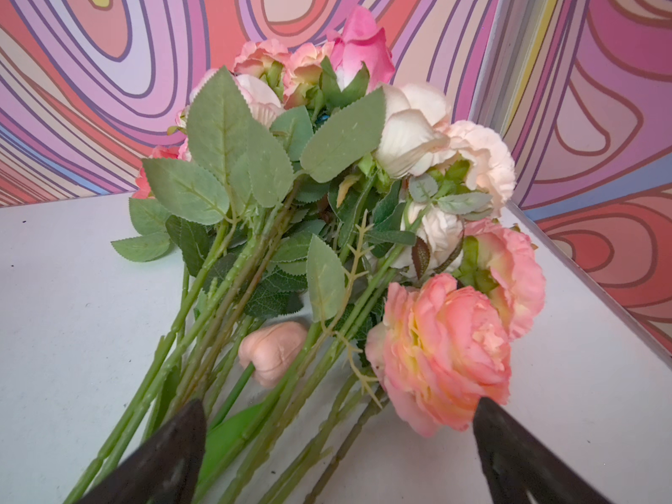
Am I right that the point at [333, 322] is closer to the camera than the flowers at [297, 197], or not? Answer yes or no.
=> yes
